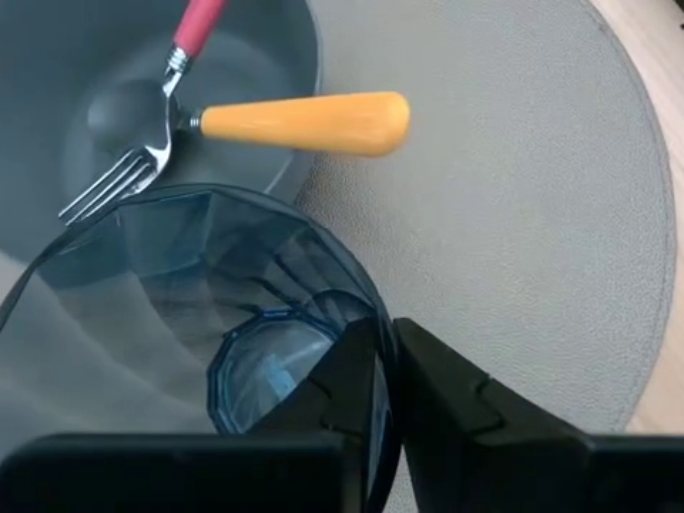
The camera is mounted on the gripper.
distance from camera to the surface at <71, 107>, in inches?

Roughly 8.7 inches.

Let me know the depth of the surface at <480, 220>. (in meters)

Roughly 0.202 meters.

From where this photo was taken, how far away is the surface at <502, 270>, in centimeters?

Roughly 19.6 centimeters.

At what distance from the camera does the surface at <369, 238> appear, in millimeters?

Roughly 207 millimeters.

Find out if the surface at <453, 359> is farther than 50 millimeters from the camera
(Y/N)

Y.

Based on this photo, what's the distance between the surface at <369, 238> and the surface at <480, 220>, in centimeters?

Roughly 4.9 centimeters.

